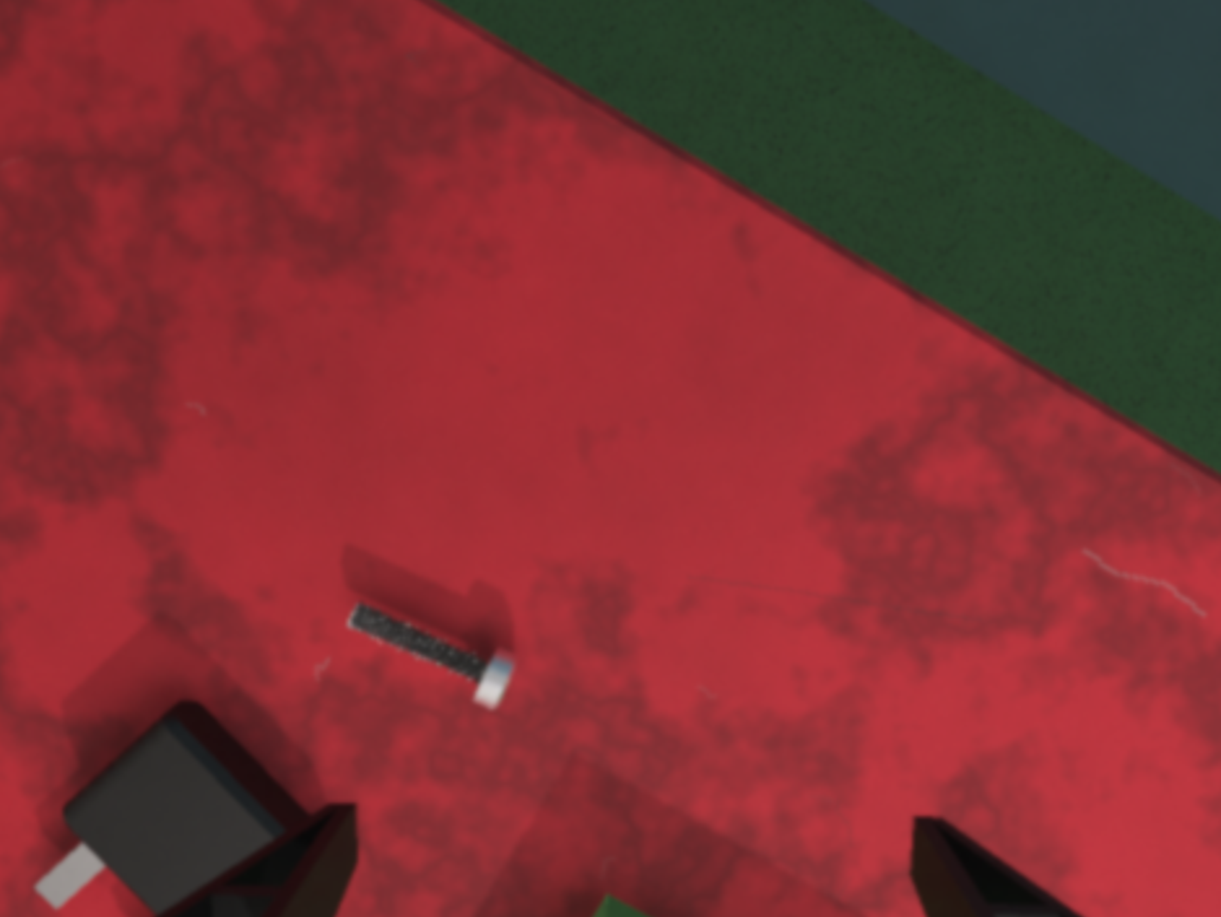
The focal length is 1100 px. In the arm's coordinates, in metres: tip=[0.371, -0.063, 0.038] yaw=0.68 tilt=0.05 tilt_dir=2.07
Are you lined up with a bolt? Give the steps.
Bolt: pixel (440, 653)
Spot straight below the gripper: (632, 650)
Gap right in the picture ≈ -0.036 m
Gap up in the picture ≈ 0.001 m
Picture right, in the arm's axes = (cos(yaw), sin(yaw)) = (cos(0.68), sin(0.68)) = (0.778, 0.629)
Picture up, in the arm's axes = (-sin(yaw), cos(yaw)) = (-0.629, 0.778)
Move = gap right × picture right + gap up × picture up = -0.036 × (0.778, 0.629) + 0.001 × (-0.629, 0.778) = (-0.029, -0.022) m
Goal = tip + move = (0.371, -0.063) + (-0.029, -0.022) = (0.342, -0.085) m
Length of the move = √((-0.029)² + (-0.022)²) = 0.036 m
Lined up (within 0.02 m)? 0.036 ≥ 0.02, so no
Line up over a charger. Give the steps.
Charger: pixel (172, 811)
Spot straight below the gripper: (632, 650)
Gap right in the picture ≈ -0.087 m
Gap up in the picture ≈ -0.028 m
Picture right, in the arm's axes = (cos(yaw), sin(yaw)) = (cos(0.68), sin(0.68)) = (0.778, 0.629)
Picture up, in the arm's axes = (-sin(yaw), cos(yaw)) = (-0.629, 0.778)
Move = gap right × picture right + gap up × picture up = -0.087 × (0.778, 0.629) + (-0.028) × (-0.629, 0.778) = (-0.050, -0.077) m
Goal = tip + move = (0.371, -0.063) + (-0.050, -0.077) = (0.321, -0.140) m
Length of the move = √((-0.050)² + (-0.077)²) = 0.092 m
Lined up to begin with (within 0.02 m)? 0.092 ≥ 0.02, so no
